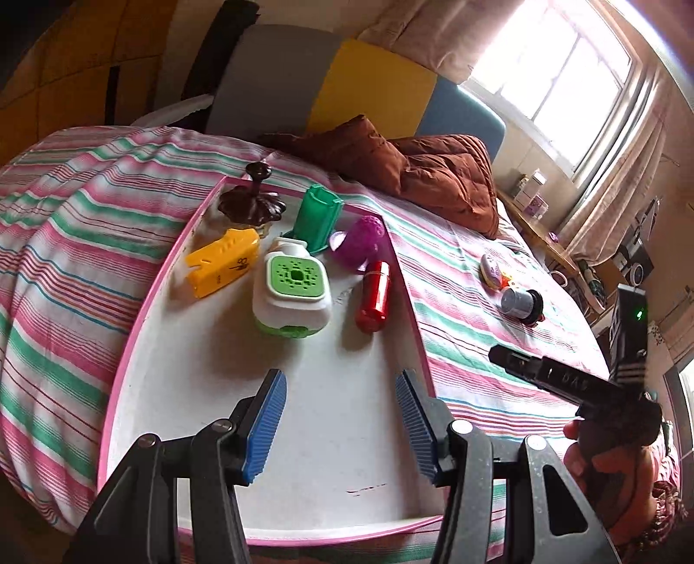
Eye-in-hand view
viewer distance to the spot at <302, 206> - 23 cm
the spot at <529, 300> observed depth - 34 cm
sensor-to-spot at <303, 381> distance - 17 cm
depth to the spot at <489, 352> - 22 cm
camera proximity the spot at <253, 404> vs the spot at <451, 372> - the spot at <253, 404>
